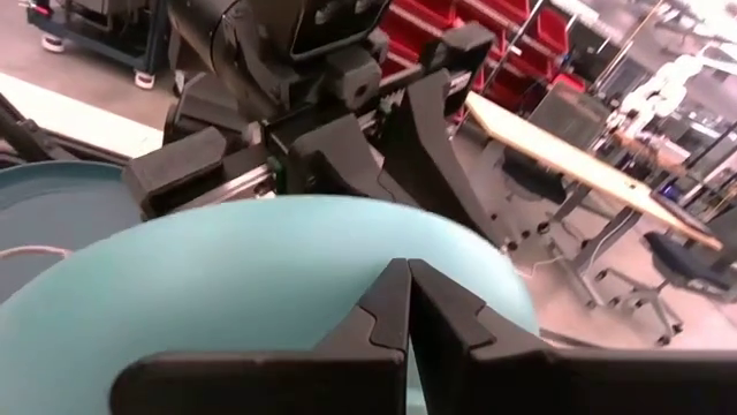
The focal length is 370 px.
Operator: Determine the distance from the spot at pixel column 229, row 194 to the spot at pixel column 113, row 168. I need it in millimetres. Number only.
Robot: 352
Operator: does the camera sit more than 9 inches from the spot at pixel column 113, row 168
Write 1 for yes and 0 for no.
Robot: 1
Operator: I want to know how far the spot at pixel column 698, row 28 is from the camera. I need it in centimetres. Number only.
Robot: 417.6
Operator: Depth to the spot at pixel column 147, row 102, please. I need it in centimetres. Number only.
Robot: 205.2
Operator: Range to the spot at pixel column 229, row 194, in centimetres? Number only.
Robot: 13.9
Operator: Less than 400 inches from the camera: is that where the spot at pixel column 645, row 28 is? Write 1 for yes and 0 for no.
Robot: 1
